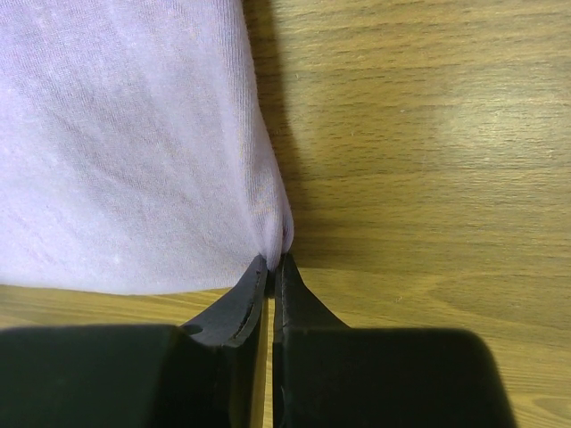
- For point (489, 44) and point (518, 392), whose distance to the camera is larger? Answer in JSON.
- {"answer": "point (518, 392)"}
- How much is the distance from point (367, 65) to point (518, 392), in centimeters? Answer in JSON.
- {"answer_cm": 17.2}
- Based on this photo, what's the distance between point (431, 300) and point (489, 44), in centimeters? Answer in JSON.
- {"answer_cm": 9.8}
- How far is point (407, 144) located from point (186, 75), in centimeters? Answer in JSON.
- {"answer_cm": 7.3}
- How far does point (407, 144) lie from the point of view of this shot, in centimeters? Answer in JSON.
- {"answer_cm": 11.2}
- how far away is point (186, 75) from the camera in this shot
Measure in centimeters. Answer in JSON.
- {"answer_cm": 11.1}
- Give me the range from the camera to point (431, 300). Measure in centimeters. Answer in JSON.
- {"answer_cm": 14.7}
